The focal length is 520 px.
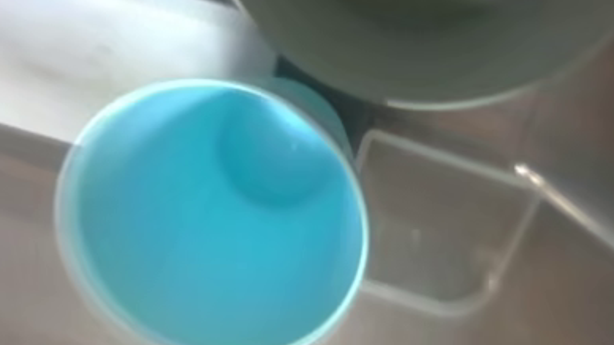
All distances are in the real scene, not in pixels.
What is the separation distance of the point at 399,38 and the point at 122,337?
0.636 ft

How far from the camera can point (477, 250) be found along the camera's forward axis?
21.9cm

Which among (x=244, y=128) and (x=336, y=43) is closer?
(x=336, y=43)

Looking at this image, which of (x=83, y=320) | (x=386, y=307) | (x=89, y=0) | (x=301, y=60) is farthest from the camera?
(x=83, y=320)

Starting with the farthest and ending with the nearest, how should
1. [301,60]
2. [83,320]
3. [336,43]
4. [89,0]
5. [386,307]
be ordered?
[83,320] → [386,307] → [89,0] → [336,43] → [301,60]

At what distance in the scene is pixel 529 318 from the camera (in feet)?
0.746

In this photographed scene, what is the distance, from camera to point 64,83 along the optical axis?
0.702ft

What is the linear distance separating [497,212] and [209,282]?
0.124 metres

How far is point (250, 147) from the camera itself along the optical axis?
211 mm

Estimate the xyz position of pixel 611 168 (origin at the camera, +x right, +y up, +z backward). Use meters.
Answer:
(0.124, 0.002, -0.202)

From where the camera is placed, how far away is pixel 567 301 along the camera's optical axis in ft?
0.730

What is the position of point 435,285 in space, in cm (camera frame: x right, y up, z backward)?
(5.8, -5.1, -22.6)

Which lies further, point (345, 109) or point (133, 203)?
point (345, 109)

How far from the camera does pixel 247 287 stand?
16.2 centimetres

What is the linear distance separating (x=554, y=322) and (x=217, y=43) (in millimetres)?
191

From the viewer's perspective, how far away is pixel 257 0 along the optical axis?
136 mm

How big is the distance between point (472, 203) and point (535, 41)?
0.085m

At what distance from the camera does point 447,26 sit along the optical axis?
18.1 centimetres

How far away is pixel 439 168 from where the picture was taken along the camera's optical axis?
209 mm

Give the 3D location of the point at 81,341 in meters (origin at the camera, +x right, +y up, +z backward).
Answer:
(-0.113, -0.085, -0.258)

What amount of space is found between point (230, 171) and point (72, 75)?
0.241ft

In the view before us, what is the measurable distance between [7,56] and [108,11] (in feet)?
0.156

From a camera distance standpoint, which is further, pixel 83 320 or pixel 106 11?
pixel 83 320
